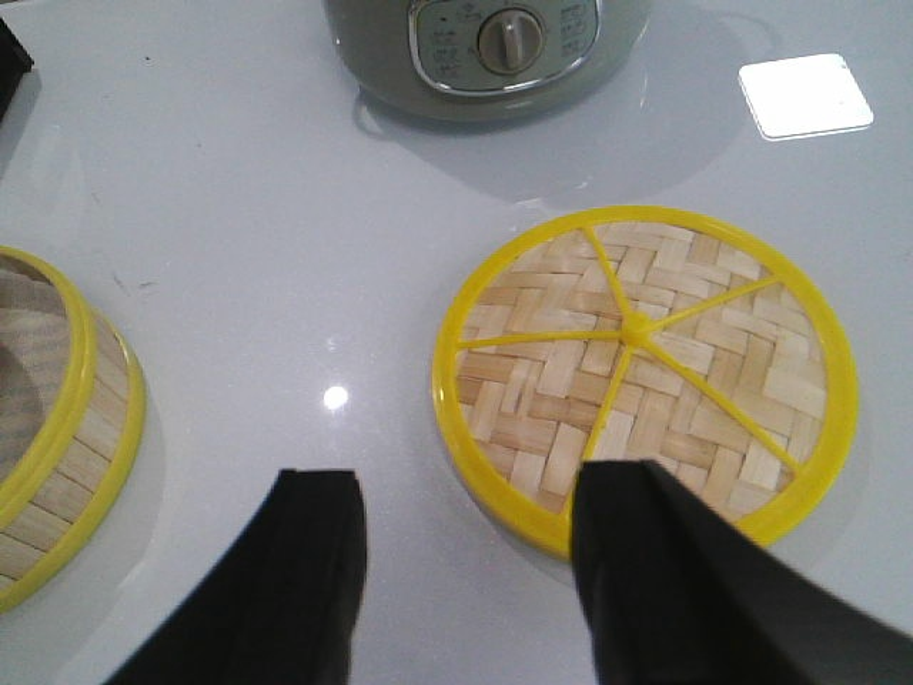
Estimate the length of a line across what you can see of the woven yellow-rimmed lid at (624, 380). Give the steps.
True size ≈ 21.8 cm
Endpoints: (433, 392), (854, 366)
Size in the image = √((854 - 433)² + (392 - 366)²) = 422 px
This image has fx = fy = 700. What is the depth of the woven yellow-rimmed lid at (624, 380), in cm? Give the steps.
Distance = focal length × true size / size in the image = 700 × 21.8 / 422 = 36.2 cm
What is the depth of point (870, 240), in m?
0.428
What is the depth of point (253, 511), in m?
0.383
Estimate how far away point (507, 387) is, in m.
0.373
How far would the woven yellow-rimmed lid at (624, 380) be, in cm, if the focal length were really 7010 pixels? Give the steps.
Distance = focal length × true size / size in the image = 7010 × 21.8 / 422 = 362.1 cm
